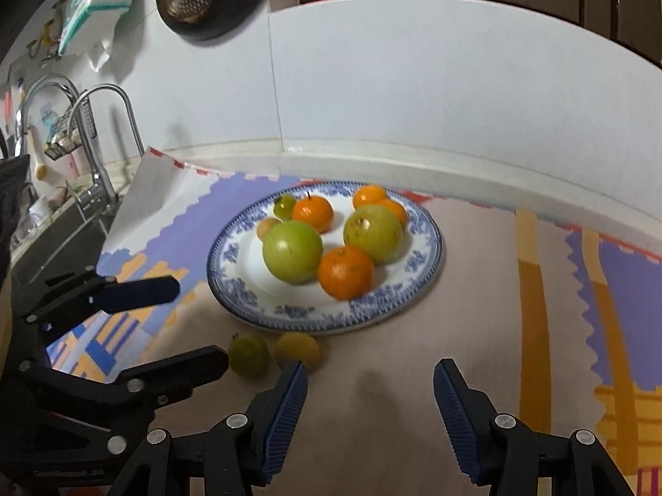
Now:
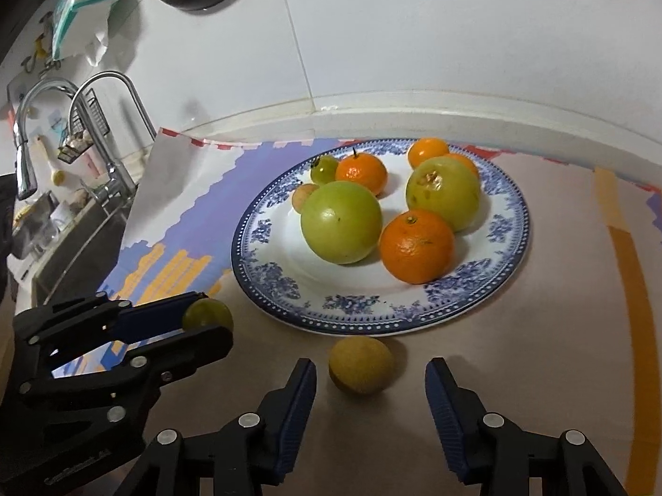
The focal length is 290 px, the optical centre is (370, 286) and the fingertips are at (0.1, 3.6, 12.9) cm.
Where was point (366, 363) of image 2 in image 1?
[300, 351]
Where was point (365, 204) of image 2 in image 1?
[310, 239]
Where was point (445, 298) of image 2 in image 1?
[362, 310]
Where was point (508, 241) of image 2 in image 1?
[419, 271]
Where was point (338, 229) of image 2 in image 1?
[289, 257]
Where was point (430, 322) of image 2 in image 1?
[349, 327]
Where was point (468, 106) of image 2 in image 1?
[411, 157]
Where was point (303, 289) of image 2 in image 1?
[260, 299]
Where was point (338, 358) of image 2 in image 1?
[281, 347]
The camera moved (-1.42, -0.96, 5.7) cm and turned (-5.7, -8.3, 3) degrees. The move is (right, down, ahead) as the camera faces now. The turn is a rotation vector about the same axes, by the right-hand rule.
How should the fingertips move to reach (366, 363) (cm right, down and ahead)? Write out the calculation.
Match in image 1: (300, 351)
Lens distortion: small
Corrected for the turn = (300, 351) rotated by (5.7, 8.3, -3) degrees = (347, 322)
Disparity in y = 322 - 363 = -41 px
Pixels from centre = 322 - 286 = 36 px
Depth = (focal length * move down - pixels from centre * move ahead) / disparity = (290 * (-0.96) - 36 * 5.7) / (-41) = (-278.4 - 205.2) / (-41) = -483.6 / (-41) = 11.8 cm
Right of the camera = (x - centre x) * depth / focal length = (366 - 370) * 11.8 / 290 = -0.2 cm
Down from the camera = (y - centre y) * depth / focal length = (363 - 286) * 11.8 / 290 = 3.1 cm
From the fingertips = (right, down, depth) - fingertips = (-0.2, 3.1, 11.8) - (0.1, 3.6, 12.9) = (-0.3, -0.5, -1.1) cm
Between the fingers? yes
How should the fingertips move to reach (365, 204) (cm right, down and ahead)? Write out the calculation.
Match in image 1: (310, 239)
Lens distortion: too large to triangulate
Depth: about 15.9 cm
Right of the camera = (x - centre x) * depth / focal length = (365 - 370) * 15.9 / 290 = -0.3 cm
Down from the camera = (y - centre y) * depth / focal length = (204 - 286) * 15.9 / 290 = -4.5 cm
From the fingertips = (right, down, depth) - fingertips = (-0.3, -4.5, 15.9) - (0.1, 3.6, 12.9) = (-0.4, -8.1, 3.0) cm
Between the fingers? no
